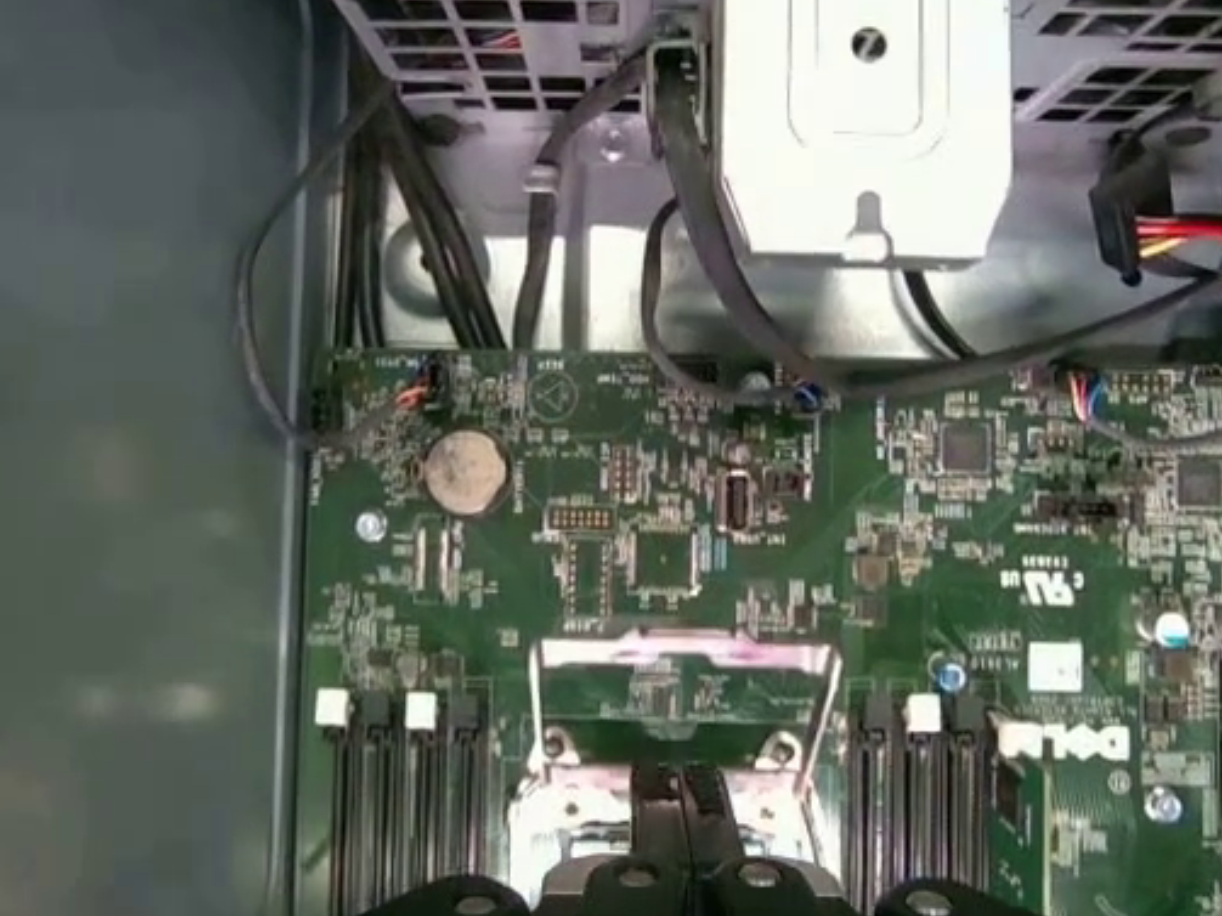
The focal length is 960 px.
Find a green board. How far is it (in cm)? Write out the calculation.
Pixel: (929, 540)
Edge pixels: (305, 630), (1220, 673)
Apparent span = sqrt((1220 - 305)^2 + (673 - 630)^2) = 916 px
Physical span: about 22.5 cm
Distance = focal length * physical span / apparent span = 960 * 22.5 / 916 = 23.6 cm
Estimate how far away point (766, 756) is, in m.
0.232
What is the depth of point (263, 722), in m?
0.220
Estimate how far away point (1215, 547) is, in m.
0.235
